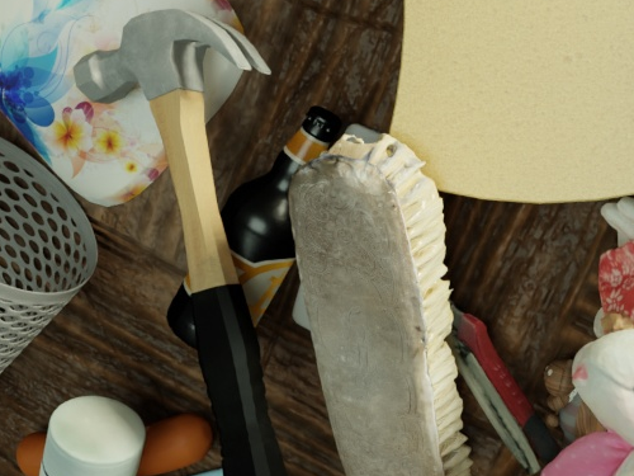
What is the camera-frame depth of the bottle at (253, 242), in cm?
78.1
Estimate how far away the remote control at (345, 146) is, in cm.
78.7
